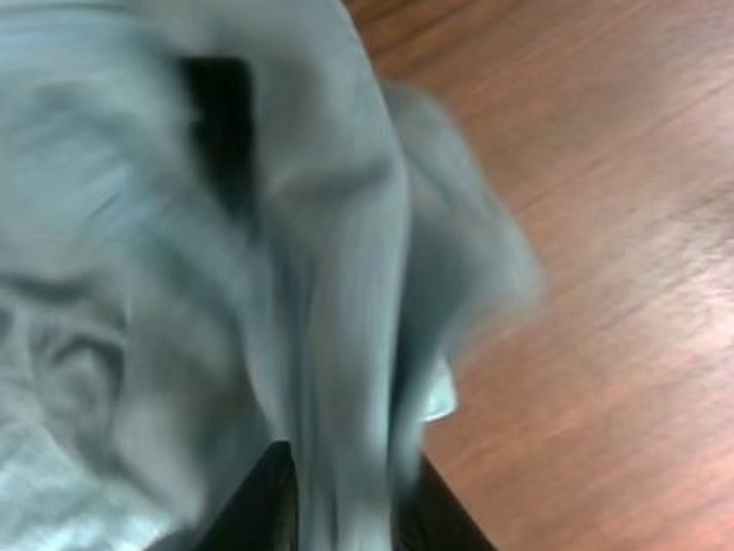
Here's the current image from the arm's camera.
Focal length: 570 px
Give the horizontal offset in the image from the fingertips to the grey garment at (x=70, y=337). Reply in plain English.
The lateral offset of the grey garment from the gripper fingertips is 111 mm to the left.

Approach-axis distance from fingertips to the grey garment, please. Reply in plain English.
Moving straight along its axis, the tool tip reaches the level of the grey garment after 120 mm.

